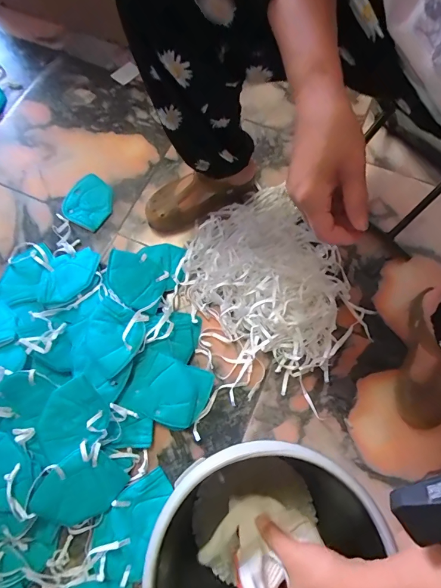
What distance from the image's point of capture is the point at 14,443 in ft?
1.721

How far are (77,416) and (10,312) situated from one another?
229mm

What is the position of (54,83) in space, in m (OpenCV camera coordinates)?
(-0.386, -0.489, 0.798)

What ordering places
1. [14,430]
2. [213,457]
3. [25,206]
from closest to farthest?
[213,457] < [14,430] < [25,206]

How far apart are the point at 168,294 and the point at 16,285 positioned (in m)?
0.291

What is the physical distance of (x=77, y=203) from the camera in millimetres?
718

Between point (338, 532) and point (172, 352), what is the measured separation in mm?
371

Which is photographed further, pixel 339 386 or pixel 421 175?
pixel 421 175

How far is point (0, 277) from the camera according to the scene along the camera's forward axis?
2.211ft

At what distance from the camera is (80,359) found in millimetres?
601

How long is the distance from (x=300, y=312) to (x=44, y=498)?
504mm

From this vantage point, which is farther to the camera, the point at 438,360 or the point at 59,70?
the point at 59,70

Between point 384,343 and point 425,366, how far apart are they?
0.269 feet

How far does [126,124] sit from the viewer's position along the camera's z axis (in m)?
0.792

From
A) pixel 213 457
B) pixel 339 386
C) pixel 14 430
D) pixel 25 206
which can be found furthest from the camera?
pixel 25 206

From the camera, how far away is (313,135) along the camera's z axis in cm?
28.9

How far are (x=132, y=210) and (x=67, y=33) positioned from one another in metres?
0.490

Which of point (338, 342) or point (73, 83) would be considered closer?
point (338, 342)

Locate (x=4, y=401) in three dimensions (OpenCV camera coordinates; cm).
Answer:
(-33.9, 16.8, 53.8)

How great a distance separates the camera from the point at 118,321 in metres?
0.609

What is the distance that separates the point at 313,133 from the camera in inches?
11.38

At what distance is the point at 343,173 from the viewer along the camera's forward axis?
0.984ft

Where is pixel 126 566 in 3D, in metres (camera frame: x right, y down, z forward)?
(-0.143, 0.413, 0.521)
